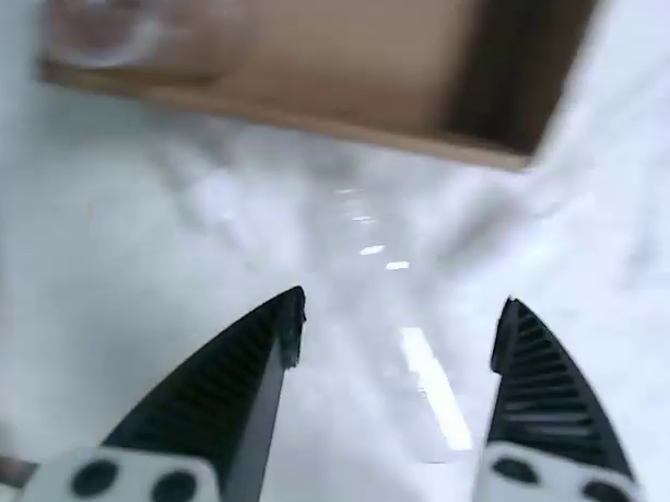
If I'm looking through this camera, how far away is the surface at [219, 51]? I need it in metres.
0.193
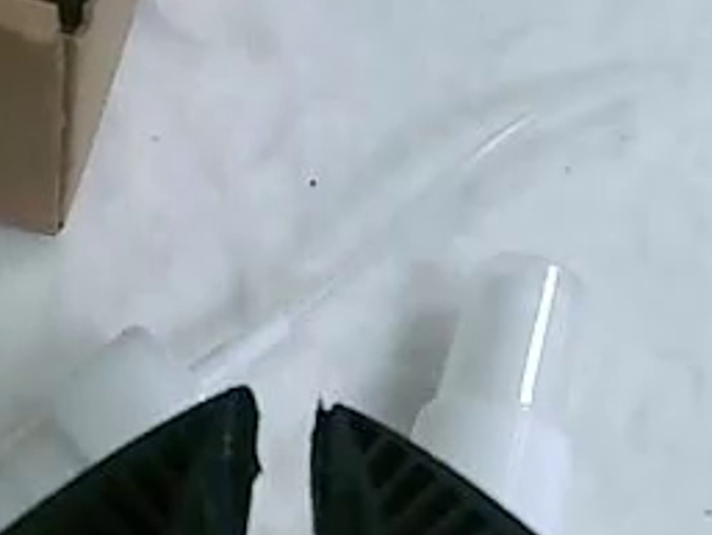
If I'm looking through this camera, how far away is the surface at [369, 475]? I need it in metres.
0.124
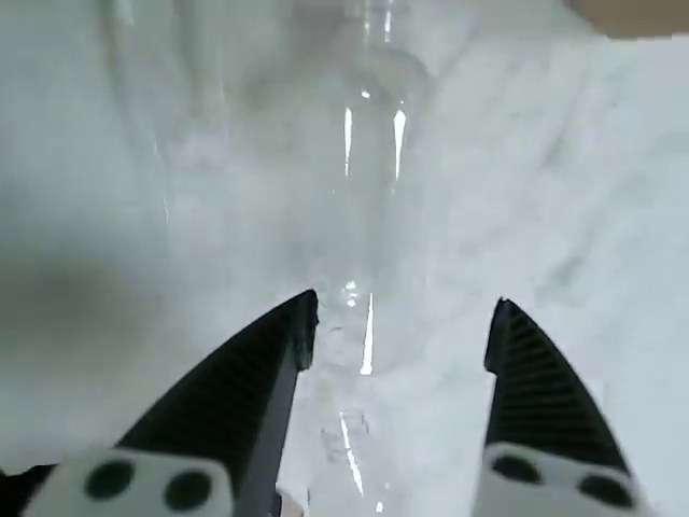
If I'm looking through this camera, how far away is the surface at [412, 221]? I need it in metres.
0.186
